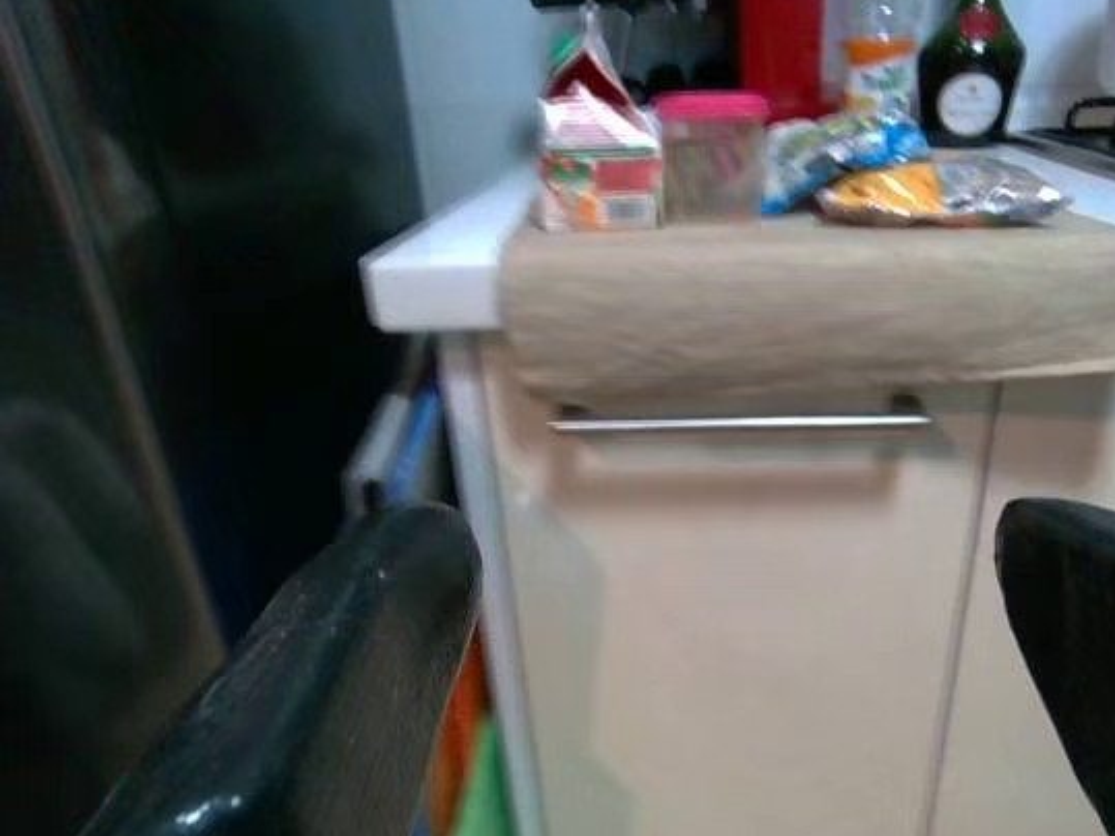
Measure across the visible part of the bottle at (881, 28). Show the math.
Physical span ~ 4.8 cm
Edges: (847, 28), (917, 30)
Span in pixels = sqrt((917 - 847)**2 + (30 - 28)**2) = 70 px
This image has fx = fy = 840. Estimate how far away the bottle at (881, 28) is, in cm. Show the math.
Depth = focal length * physical span / span in pixels = 840 * 4.8 / 70 = 57.6 cm
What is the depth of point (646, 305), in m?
0.411
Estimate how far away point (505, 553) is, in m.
0.508
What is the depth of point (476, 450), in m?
0.474
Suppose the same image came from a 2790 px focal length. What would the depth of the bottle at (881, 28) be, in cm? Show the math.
Depth = focal length * physical span / span in pixels = 2790 * 4.8 / 70 = 191.3 cm
